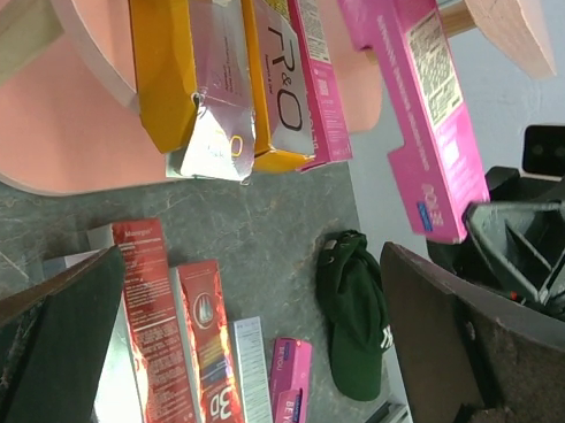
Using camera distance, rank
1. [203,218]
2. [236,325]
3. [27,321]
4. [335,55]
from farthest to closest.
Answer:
[203,218] → [236,325] → [335,55] → [27,321]

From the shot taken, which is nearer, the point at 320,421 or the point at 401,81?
the point at 401,81

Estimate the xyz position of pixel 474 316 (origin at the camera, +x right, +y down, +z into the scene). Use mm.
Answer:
(37, 20, 90)

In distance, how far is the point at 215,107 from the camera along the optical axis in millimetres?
213

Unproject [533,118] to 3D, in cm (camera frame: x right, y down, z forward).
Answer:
(40.0, -14.9, 73.5)

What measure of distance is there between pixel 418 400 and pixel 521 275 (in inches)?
8.15

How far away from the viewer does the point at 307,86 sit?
1.035 ft

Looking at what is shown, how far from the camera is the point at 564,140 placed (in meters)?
0.361

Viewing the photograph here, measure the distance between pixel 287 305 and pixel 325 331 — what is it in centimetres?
10.3

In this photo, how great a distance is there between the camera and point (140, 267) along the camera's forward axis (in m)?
0.391

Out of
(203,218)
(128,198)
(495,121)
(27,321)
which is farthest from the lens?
(495,121)

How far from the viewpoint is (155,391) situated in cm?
38.0

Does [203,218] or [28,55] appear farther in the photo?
[203,218]

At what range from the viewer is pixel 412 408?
124 millimetres

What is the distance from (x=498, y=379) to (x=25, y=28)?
0.871 feet

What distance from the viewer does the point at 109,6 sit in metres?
0.219

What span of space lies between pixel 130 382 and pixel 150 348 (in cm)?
3.3

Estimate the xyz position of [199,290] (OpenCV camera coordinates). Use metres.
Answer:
(-0.082, 0.077, 0.442)

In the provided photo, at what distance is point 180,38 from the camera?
0.679 feet

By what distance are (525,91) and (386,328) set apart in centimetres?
44.1

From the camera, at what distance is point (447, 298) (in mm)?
101

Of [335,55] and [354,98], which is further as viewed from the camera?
[354,98]

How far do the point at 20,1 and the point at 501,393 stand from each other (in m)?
0.266
